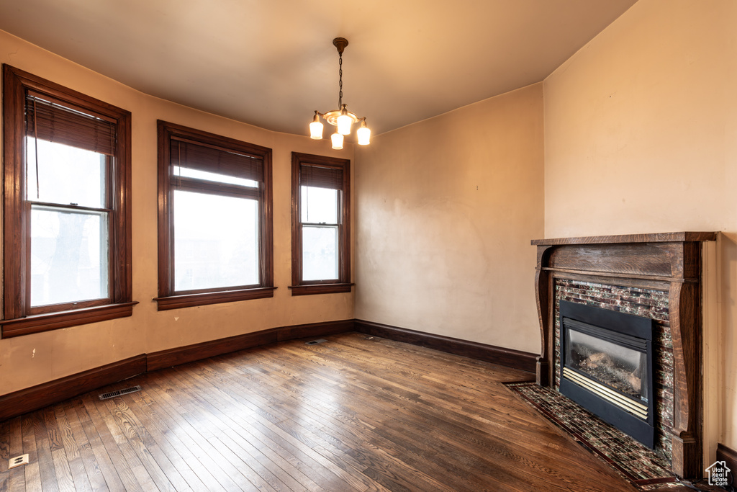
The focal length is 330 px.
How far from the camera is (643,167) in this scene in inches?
93.4

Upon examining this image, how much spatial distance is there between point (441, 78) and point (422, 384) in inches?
124

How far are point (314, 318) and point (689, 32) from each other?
4.88 m

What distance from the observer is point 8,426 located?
254cm

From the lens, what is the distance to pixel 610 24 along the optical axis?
262cm

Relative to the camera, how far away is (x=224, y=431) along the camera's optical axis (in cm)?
243

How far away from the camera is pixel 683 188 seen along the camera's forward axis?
82.1 inches

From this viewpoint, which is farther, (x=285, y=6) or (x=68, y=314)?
(x=68, y=314)

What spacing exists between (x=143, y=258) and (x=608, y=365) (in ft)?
14.9

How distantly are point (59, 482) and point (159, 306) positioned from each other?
6.80ft

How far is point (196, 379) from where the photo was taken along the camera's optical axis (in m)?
3.42

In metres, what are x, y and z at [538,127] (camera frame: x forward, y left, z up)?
(3.56, -1.83, 1.27)

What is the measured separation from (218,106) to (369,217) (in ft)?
8.43

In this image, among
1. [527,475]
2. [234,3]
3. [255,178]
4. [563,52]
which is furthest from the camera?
[255,178]

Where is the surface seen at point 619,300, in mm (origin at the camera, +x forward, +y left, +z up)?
(2447, -1854, -404)

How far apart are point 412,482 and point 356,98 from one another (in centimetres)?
372

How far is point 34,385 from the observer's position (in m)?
2.79

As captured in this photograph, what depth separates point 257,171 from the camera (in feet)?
15.5

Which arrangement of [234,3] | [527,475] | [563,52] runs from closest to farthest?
[527,475], [234,3], [563,52]

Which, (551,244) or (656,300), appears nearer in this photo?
(656,300)

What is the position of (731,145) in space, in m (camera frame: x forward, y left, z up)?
(1.83, -2.01, 0.55)

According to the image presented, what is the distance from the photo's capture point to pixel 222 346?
14.1 ft

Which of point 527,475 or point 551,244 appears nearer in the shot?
point 527,475
